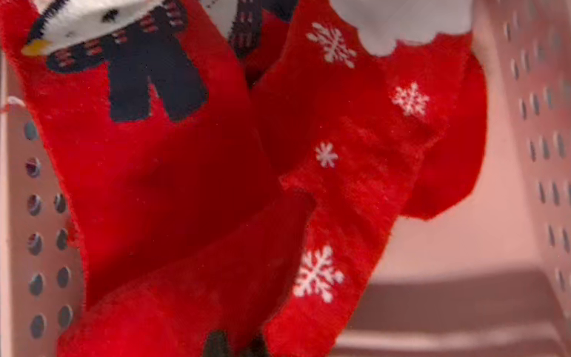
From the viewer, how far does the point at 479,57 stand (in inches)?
9.21

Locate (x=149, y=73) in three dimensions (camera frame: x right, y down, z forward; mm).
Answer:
(-53, -39, 188)

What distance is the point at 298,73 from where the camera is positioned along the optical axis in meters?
0.207

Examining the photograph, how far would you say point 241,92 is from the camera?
19.5 cm

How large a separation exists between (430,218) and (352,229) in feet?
0.134

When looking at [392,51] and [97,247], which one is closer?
[97,247]

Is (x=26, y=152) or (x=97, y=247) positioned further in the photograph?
(x=26, y=152)

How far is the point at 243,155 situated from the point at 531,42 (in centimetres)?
11.1

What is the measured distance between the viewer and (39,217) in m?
0.210

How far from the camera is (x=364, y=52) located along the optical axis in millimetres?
220

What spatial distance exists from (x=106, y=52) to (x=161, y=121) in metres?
0.037

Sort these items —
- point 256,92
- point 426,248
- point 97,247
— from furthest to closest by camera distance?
1. point 426,248
2. point 256,92
3. point 97,247

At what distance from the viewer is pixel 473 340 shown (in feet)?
0.777

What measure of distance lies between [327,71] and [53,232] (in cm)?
13.7

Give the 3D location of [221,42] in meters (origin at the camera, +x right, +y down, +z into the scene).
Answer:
(-0.026, -0.053, 0.199)

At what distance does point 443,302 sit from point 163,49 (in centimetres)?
15.7

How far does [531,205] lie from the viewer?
8.89 inches

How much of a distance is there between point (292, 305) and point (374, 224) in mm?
45

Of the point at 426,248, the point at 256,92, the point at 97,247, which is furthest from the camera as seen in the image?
the point at 426,248

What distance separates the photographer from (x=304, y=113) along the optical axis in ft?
0.681

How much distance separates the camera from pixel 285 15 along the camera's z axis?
0.220 m

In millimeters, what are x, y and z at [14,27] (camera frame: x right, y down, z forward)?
(-114, -59, 190)
